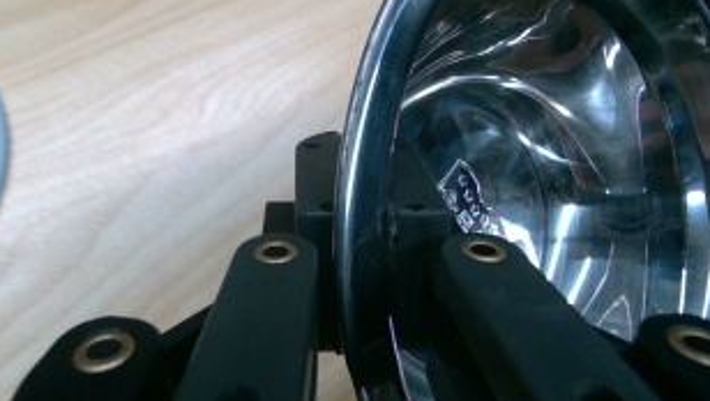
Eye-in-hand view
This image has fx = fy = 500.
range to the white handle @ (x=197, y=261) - No white handle in view.
